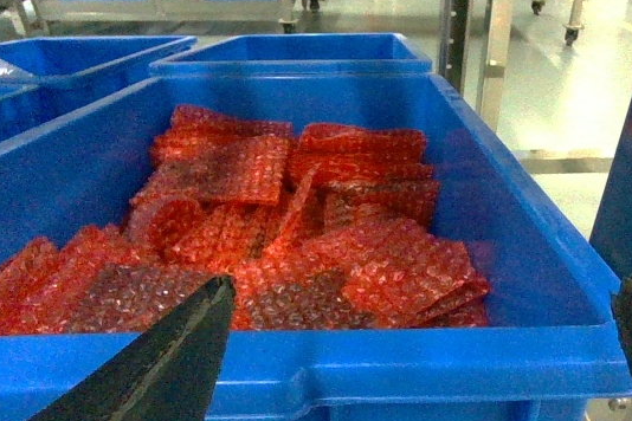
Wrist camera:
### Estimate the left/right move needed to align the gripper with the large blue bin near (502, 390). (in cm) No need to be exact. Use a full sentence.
To line the gripper up with the large blue bin near (502, 390), it needs to move 3 centimeters to the right.

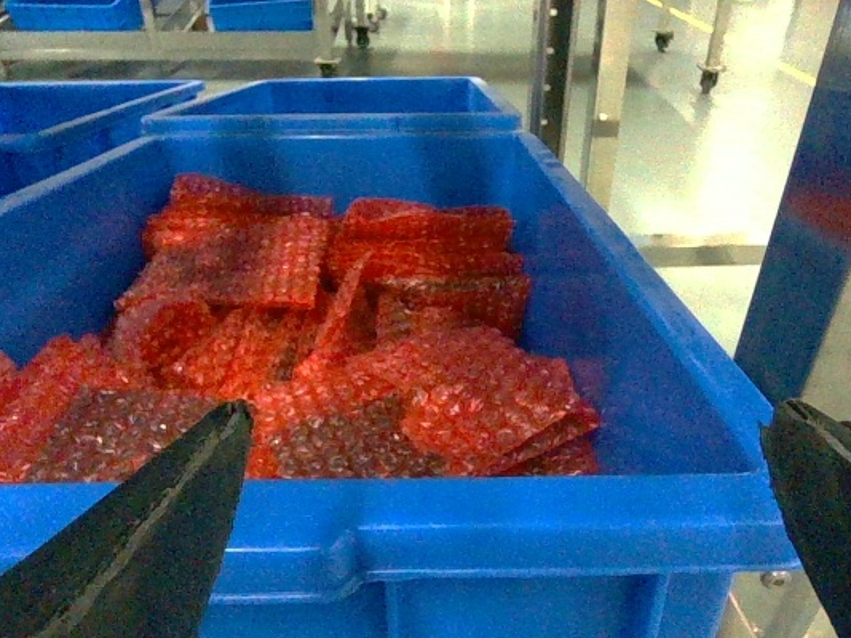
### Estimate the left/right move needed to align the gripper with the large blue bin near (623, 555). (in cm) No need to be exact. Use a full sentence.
To line the gripper up with the large blue bin near (623, 555), it needs to move 3 centimeters to the right.

